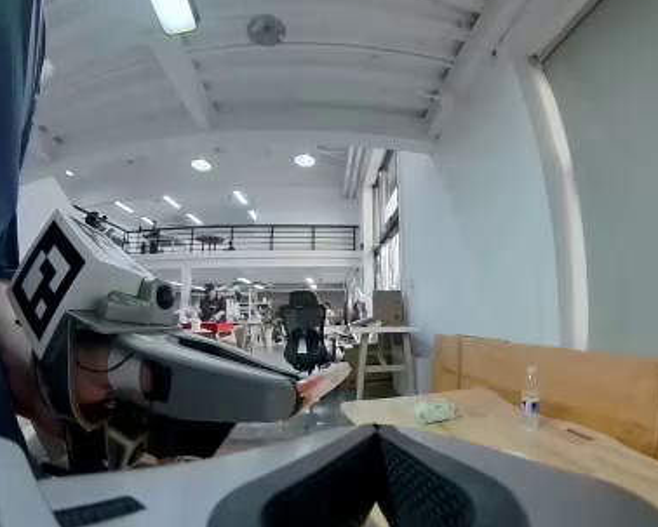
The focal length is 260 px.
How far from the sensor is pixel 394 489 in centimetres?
7.4

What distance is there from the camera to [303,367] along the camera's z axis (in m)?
2.65

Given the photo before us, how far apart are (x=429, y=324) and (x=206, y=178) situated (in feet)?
16.04

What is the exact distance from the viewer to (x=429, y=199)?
243.2 centimetres

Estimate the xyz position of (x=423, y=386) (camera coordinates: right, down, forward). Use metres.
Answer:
(0.771, 1.035, 1.942)

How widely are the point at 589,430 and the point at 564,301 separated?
0.54 meters

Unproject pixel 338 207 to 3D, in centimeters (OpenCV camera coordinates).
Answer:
(17.2, -109.6, 522.1)

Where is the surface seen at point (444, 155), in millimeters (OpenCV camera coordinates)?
(957, -964, 2084)

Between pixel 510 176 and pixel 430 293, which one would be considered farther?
pixel 430 293

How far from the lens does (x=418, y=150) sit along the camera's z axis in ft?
7.89

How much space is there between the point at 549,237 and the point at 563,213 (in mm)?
158

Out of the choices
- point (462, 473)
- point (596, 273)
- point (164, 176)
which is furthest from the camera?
point (164, 176)

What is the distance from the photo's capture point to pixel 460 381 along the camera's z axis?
1.44 m

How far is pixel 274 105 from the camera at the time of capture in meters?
2.24

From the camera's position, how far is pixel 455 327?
5.723 ft

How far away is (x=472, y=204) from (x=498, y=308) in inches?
29.78

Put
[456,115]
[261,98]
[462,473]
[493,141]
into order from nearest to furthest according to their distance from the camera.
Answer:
[462,473] → [493,141] → [456,115] → [261,98]

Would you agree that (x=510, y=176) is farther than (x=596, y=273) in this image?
Yes

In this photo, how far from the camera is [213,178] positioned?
16.692ft

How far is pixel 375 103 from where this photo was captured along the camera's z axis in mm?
2219

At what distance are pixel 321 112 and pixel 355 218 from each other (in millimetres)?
3073

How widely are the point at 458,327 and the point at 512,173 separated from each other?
1.10 meters

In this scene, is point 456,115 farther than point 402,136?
No
